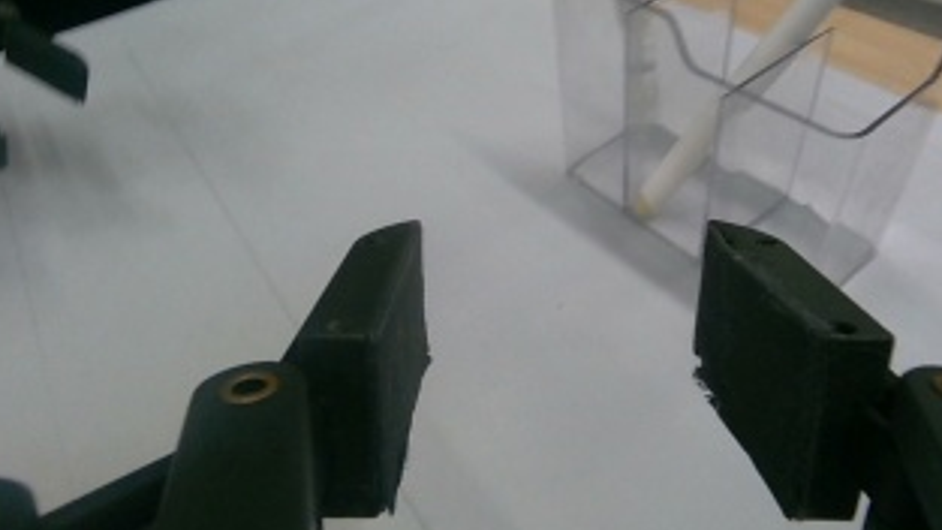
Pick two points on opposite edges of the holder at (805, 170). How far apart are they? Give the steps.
Physical span ≈ 12.9 cm
Opposite edges: (561, 50), (916, 154)
Span in pixels = √((916 − 561)² + (154 − 50)²) = 370 px
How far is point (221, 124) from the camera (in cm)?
37.7
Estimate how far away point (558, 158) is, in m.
0.322
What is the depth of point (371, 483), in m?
0.077
